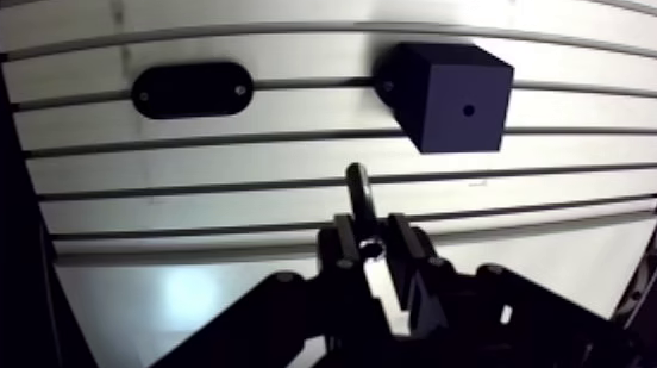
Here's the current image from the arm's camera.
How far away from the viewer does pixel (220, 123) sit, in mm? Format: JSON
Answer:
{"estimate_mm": 393}
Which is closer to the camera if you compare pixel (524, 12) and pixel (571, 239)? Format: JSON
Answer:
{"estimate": "pixel (524, 12)"}
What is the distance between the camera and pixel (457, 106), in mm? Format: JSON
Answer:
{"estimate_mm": 343}
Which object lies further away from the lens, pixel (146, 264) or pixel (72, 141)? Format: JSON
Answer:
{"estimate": "pixel (146, 264)"}
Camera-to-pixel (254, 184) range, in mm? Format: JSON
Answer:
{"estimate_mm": 434}
